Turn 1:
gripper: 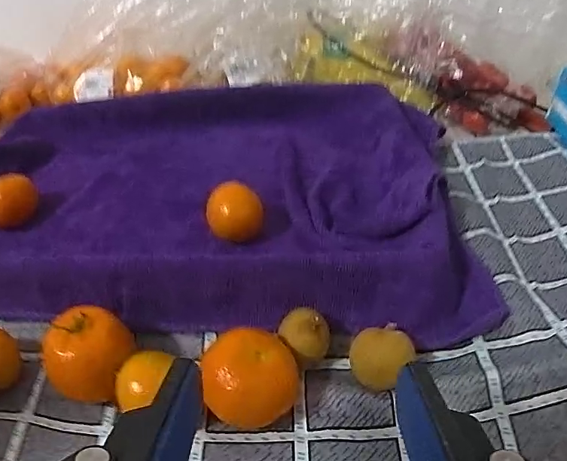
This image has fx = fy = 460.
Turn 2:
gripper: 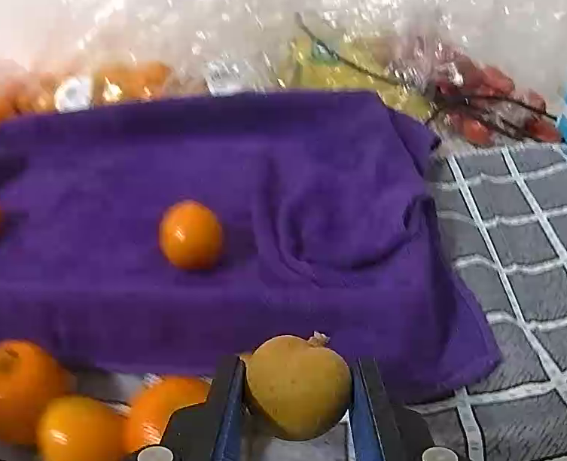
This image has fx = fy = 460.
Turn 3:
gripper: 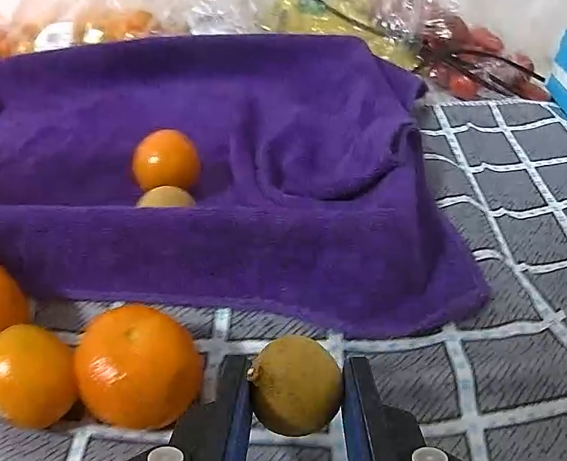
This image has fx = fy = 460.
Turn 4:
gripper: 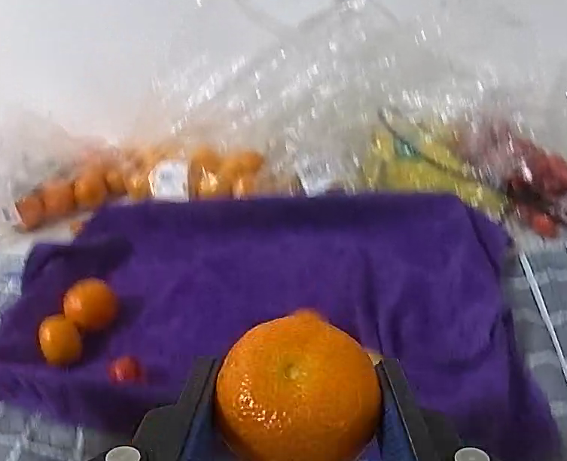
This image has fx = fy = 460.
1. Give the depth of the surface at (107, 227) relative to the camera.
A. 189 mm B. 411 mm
B.
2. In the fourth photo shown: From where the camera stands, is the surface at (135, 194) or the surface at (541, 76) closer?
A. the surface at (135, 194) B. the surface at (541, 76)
B.
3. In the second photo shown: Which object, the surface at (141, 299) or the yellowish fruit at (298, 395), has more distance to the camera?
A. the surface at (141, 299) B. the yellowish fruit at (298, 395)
A.
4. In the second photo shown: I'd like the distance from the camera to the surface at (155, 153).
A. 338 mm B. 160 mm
A.
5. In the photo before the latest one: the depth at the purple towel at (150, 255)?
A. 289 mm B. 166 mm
B.
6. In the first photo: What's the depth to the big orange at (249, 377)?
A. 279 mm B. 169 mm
B.
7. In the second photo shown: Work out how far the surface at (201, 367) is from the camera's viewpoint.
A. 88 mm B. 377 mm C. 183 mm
C.
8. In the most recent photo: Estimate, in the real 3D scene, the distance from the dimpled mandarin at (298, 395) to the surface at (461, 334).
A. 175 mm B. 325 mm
A.
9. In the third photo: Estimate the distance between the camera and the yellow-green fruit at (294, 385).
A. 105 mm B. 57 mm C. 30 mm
A.
